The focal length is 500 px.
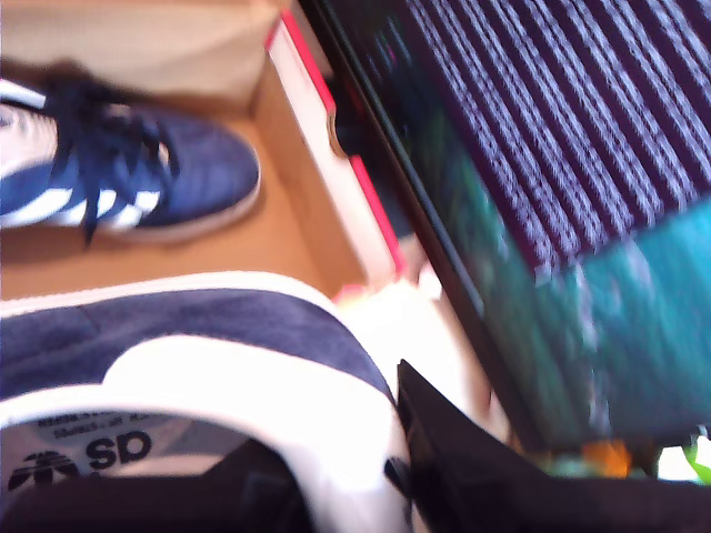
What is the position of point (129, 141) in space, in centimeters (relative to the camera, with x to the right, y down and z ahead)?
(-14.7, -7.9, 32.1)

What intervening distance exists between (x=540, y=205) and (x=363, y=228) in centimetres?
11.9

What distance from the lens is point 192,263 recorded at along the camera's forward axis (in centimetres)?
38.4

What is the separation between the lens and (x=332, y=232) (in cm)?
38.3

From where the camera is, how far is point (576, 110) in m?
0.26

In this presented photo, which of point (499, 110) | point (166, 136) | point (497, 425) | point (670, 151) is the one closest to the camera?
point (670, 151)

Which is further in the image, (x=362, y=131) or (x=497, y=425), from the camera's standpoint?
(x=497, y=425)

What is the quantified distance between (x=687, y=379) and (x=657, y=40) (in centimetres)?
16.6

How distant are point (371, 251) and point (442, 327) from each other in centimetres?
17.1

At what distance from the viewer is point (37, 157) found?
281 mm

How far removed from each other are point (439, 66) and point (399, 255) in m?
0.12

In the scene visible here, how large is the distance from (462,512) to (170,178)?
31.5cm

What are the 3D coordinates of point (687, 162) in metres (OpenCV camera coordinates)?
(0.149, -0.048, 0.233)

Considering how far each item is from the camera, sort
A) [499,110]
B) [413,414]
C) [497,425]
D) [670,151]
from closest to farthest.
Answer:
1. [413,414]
2. [670,151]
3. [499,110]
4. [497,425]

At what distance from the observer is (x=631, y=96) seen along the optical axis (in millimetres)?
240

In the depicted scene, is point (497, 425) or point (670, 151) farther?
point (497, 425)

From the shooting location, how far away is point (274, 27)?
36.4 cm

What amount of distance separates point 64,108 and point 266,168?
6.30 inches

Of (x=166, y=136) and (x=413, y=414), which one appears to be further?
(x=166, y=136)

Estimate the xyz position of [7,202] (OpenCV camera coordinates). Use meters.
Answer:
(-0.187, -0.034, 0.268)

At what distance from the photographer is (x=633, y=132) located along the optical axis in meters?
0.24

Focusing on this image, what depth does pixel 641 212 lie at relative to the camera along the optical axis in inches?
9.88

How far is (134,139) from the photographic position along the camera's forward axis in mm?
326
